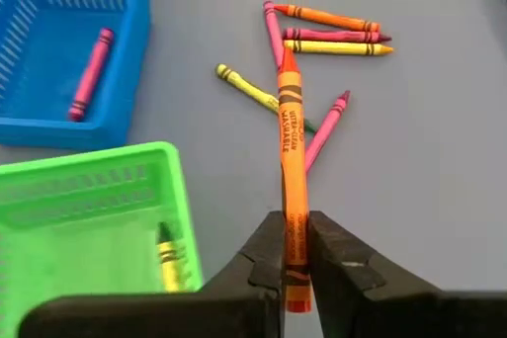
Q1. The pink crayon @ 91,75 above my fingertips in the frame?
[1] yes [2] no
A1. 1

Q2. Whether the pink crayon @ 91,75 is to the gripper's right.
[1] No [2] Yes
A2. 1

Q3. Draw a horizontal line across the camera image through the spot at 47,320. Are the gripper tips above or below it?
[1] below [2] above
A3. 2

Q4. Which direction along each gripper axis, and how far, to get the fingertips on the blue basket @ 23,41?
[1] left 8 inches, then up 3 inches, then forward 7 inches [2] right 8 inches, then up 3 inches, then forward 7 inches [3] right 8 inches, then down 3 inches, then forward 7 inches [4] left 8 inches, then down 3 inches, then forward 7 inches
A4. 1

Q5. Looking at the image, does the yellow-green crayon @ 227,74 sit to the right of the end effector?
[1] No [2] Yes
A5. 1

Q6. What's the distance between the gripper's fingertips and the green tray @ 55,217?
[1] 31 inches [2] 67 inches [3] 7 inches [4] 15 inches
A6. 3

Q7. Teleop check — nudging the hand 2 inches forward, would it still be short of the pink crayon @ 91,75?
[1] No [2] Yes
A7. 2

